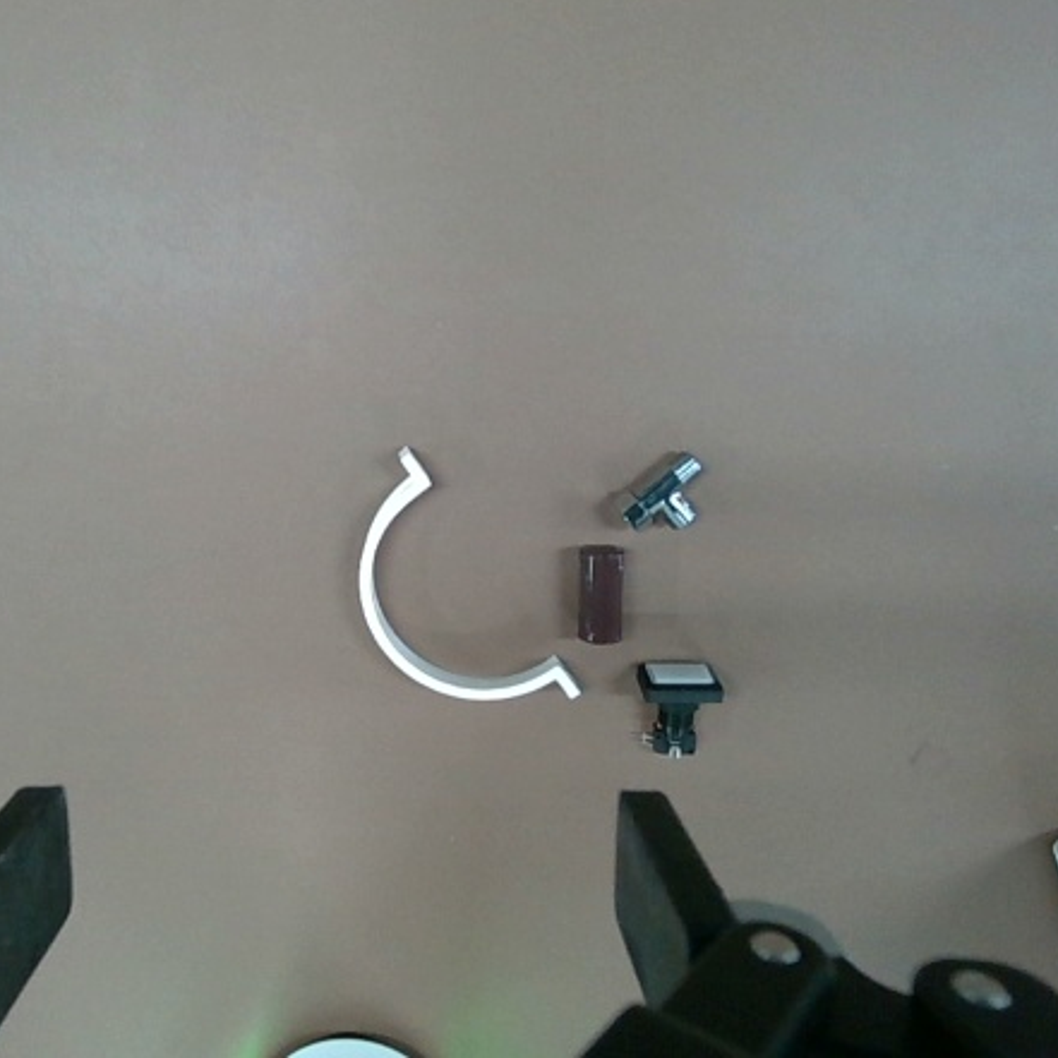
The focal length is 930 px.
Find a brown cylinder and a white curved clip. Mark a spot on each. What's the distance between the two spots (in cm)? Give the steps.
Brown cylinder: pixel (598, 560), depth ≈ 59.9 cm
White curved clip: pixel (550, 672), depth ≈ 61.5 cm
Difference across the image ≈ 8.1 cm
Depth difference = 61.5 - 59.9 = 1.6 cm
Straight-line distance = sqrt(difference across the image^2 + depth difference^2) = sqrt(8.1^2 + 1.6^2) = 8.3 cm
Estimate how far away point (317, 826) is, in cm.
66.3
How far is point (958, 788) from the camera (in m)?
0.638
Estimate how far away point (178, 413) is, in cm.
62.0
